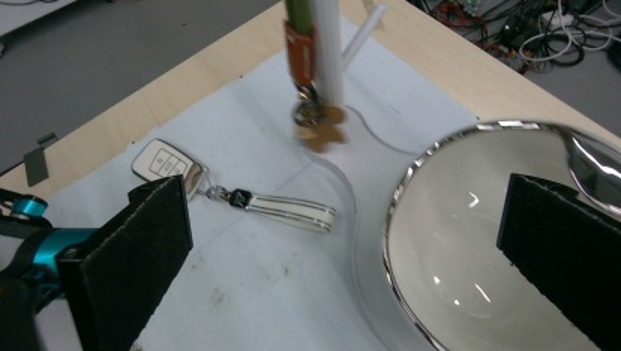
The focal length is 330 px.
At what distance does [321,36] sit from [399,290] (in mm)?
139

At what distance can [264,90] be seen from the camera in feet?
1.080

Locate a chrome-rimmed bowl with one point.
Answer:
(479,219)

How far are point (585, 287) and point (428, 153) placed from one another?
115 mm

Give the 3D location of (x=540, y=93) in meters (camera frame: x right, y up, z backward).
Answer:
(0.220, 0.078, -0.310)

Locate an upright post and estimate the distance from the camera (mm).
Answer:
(324, 39), 171 mm

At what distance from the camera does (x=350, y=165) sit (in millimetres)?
266

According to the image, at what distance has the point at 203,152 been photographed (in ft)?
1.005

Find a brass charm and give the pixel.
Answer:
[321,125]

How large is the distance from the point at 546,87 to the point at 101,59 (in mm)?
1636

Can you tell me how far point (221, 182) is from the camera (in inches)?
11.42

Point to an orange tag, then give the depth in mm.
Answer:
(300, 57), 177 mm

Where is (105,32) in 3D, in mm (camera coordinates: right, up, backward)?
(-877, 614, -1377)

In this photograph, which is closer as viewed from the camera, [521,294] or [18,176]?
[521,294]

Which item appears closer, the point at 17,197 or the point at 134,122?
the point at 17,197

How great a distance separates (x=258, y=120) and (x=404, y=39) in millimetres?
189

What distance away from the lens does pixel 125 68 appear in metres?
1.270

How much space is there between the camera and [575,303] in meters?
0.072

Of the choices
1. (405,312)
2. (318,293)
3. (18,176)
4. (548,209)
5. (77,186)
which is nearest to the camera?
(548,209)

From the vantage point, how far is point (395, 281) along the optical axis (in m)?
0.174

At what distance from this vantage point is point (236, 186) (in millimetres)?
286
